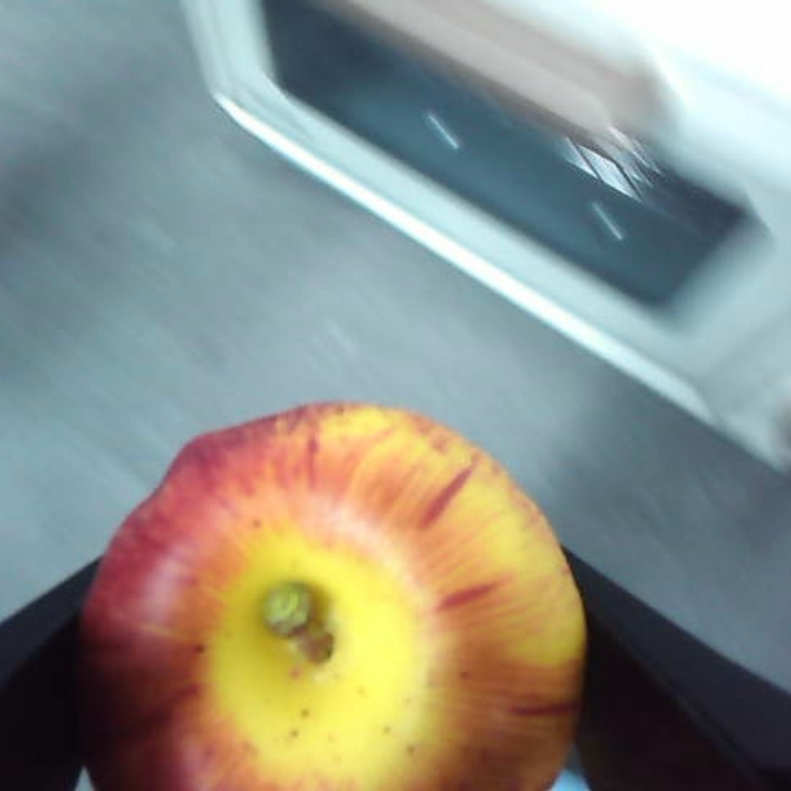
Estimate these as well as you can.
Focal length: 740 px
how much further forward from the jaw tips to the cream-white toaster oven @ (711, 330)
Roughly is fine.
17 centimeters
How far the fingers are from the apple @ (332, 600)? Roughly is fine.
4 centimeters
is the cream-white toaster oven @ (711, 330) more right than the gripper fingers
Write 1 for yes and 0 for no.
1
